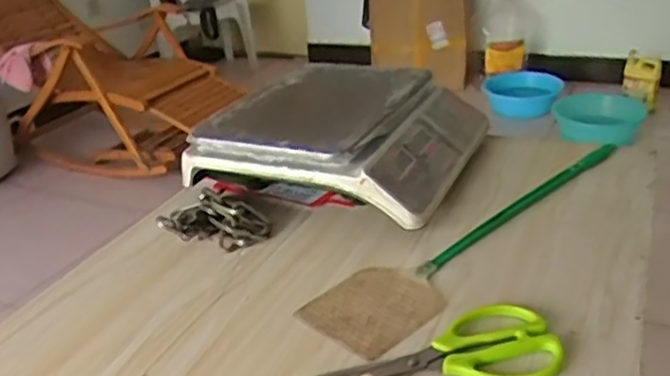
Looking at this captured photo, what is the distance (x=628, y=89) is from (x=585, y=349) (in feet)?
7.69

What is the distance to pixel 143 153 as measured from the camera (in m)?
2.48

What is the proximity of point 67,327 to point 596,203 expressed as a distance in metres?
0.58

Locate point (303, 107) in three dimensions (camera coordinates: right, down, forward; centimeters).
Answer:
(-4.5, -11.6, 94.3)

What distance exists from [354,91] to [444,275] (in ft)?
1.26

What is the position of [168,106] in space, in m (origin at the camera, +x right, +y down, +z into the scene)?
(-0.654, -0.322, 2.592)

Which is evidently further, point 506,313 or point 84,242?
point 84,242

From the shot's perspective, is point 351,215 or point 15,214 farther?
point 15,214

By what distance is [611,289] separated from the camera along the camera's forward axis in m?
0.63

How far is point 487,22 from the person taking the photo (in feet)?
8.99

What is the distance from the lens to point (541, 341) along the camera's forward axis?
0.56m

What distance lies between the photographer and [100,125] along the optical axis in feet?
8.46

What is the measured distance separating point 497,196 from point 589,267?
0.20 metres

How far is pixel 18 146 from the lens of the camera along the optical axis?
2.63 m

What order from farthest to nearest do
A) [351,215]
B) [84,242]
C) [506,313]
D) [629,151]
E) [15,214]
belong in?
[15,214] → [84,242] → [629,151] → [351,215] → [506,313]

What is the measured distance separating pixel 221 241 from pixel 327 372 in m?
0.26

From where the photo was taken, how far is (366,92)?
95.3 cm

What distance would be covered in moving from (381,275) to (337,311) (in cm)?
6.8

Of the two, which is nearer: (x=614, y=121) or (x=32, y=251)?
(x=32, y=251)

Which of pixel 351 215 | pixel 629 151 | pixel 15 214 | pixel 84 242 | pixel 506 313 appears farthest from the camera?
pixel 15 214

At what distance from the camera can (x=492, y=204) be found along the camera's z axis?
0.82m

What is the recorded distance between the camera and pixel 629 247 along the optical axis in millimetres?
689

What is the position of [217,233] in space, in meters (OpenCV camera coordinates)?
(-0.139, 0.053, 0.778)
